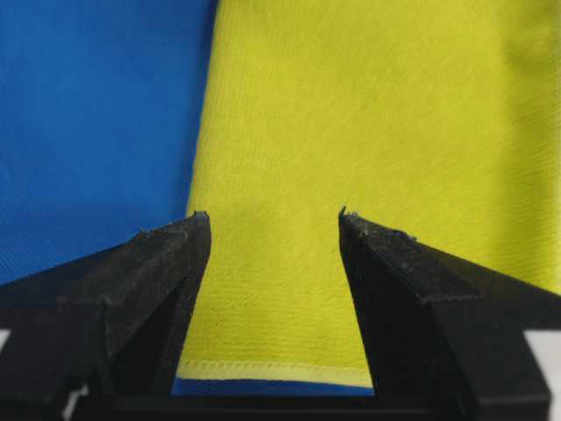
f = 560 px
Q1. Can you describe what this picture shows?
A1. A black two-fingered gripper is held over a yellow cloth with a pale edge, with blue textured material to the left and below it.

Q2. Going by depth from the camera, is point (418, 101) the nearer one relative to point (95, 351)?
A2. no

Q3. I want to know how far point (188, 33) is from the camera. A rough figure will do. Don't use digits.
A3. twenty-two centimetres

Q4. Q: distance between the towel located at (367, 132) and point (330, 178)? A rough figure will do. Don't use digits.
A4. two centimetres

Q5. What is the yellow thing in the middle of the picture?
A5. It is a piece of yellow cloth.

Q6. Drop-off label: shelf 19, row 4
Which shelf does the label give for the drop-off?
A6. The label gives shelf 19.

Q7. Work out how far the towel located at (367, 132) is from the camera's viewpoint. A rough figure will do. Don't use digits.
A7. twenty-one centimetres

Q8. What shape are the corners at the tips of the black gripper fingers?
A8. The corners at the tips are rounded.

